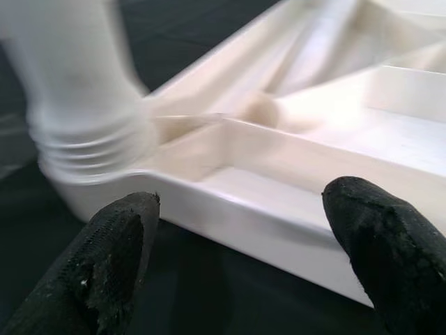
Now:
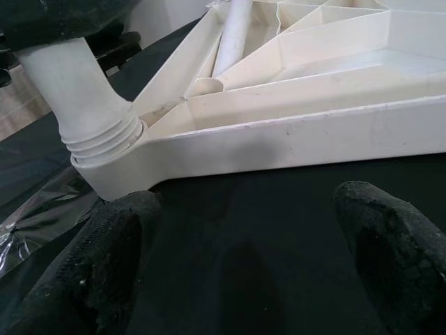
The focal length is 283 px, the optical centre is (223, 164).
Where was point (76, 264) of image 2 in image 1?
on the gripper
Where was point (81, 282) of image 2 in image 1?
on the gripper
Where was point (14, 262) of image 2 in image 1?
out of view
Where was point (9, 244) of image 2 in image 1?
out of view
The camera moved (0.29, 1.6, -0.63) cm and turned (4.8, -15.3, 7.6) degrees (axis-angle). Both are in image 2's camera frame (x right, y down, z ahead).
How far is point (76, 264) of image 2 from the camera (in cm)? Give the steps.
In image 1: it moves with the camera, so can't triangulate
Depth: about 6.0 cm
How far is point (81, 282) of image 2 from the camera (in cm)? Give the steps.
In image 1: it moves with the camera, so can't triangulate
Depth: about 5.9 cm
